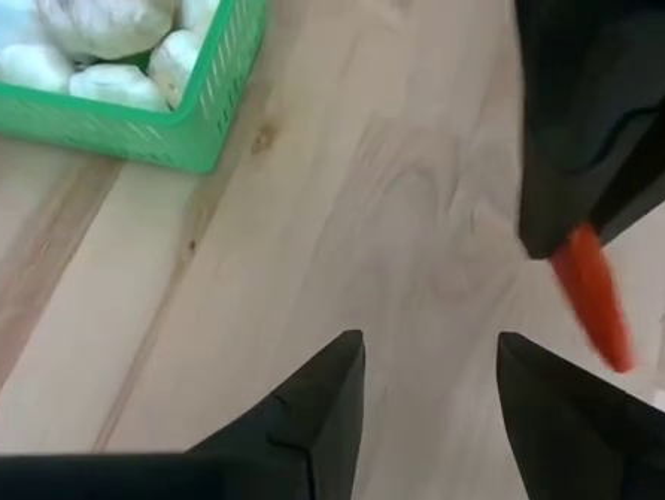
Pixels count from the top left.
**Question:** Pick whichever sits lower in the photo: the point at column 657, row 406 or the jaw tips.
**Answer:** the point at column 657, row 406

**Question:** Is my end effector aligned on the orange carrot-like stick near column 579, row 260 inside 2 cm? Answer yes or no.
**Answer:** no

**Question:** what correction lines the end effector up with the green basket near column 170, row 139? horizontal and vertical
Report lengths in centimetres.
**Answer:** 8.8 cm to the left, 3.9 cm up

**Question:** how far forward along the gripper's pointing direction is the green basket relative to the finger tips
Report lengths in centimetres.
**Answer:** 8.1 cm

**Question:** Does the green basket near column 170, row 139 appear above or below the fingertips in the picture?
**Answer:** above

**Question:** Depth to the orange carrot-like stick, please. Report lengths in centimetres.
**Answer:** 11.8 cm

